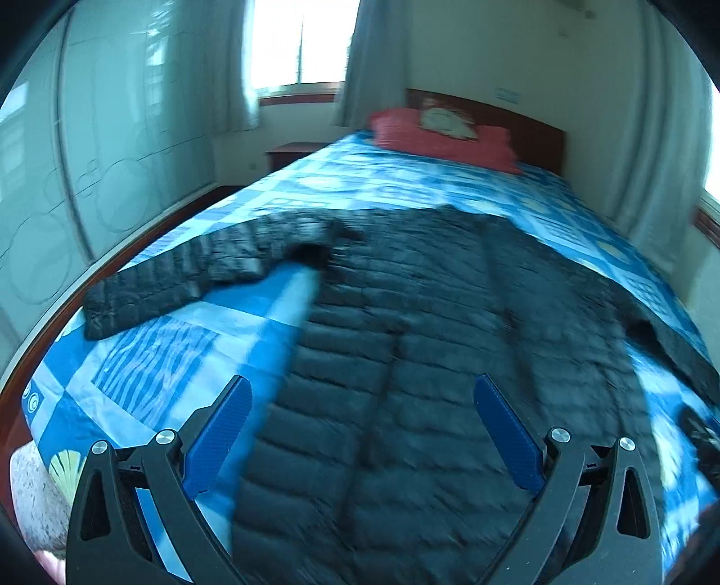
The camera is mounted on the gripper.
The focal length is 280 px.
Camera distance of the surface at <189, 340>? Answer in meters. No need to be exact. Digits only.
0.28
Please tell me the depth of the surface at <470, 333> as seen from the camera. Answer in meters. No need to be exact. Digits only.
0.31
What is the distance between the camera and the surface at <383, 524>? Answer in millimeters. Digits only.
142
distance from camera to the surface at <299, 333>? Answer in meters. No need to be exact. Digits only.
0.29
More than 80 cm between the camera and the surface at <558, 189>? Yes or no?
yes
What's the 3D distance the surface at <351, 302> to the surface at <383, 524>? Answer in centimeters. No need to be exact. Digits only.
25
